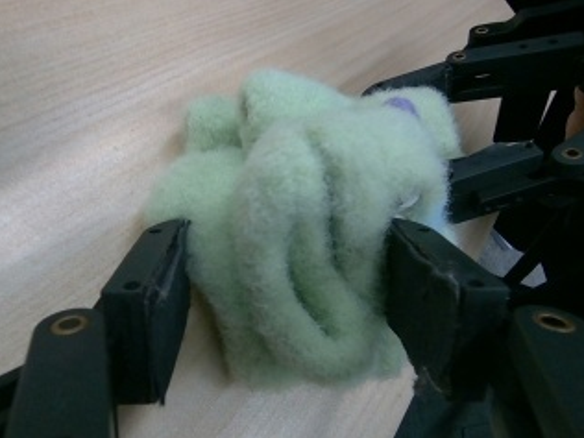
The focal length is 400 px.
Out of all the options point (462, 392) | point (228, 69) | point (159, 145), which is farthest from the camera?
point (228, 69)

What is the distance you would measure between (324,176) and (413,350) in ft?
0.138

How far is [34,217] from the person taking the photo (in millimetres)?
95

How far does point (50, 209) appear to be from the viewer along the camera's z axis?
0.098 metres

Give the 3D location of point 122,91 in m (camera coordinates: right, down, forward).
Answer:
(-0.053, -0.040, 0.121)

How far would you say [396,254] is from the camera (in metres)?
0.090

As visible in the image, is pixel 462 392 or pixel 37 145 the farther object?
pixel 37 145

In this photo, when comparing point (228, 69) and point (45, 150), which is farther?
point (228, 69)

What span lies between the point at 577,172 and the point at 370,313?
8.3cm

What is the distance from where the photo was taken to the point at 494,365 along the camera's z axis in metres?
0.071

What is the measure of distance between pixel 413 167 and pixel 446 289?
0.043m

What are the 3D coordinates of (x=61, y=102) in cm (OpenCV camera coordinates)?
(-6.6, -3.3, 10.9)

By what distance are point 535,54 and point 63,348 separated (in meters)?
0.187

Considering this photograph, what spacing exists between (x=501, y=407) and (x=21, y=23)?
14.8cm

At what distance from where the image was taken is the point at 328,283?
0.094m

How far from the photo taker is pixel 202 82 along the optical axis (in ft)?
0.461

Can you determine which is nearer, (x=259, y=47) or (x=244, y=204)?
(x=244, y=204)

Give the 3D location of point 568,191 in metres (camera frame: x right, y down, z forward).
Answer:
(0.087, -0.009, 0.134)

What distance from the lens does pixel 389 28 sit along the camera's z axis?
0.228 meters

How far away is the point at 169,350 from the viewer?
74 millimetres

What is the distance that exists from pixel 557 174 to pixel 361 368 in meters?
0.087

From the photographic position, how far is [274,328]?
100 millimetres

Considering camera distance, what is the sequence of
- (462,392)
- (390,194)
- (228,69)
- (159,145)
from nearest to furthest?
(462,392)
(390,194)
(159,145)
(228,69)
